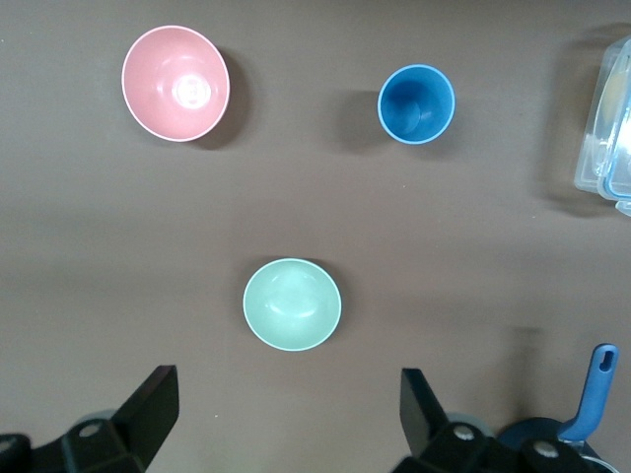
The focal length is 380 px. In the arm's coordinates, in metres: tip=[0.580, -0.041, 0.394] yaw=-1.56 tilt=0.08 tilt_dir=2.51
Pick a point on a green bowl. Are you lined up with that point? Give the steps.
Green bowl: at (292, 301)
Going straight down, the gripper lands at: (321, 228)
Gap right in the image ≈ -0.045 m
Gap up in the image ≈ -0.110 m
Image right, in the arm's axes = (cos(yaw), sin(yaw)) = (cos(-1.56), sin(-1.56)) = (0.011, -1.000)
Image up, in the arm's axes = (-sin(yaw), cos(yaw)) = (1.000, 0.011)
Move = gap right × image right + gap up × image up = -0.045 × (0.011, -1.000) + (-0.110) × (1.000, 0.011) = (-0.110, 0.044) m
Goal = tip + move = (0.580, -0.041) + (-0.110, 0.044) = (0.470, 0.003) m
Length of the move = √((-0.110)² + 0.044²) = 0.118 m
Lined up (within 0.02 m)? 0.118 ≥ 0.02, so no
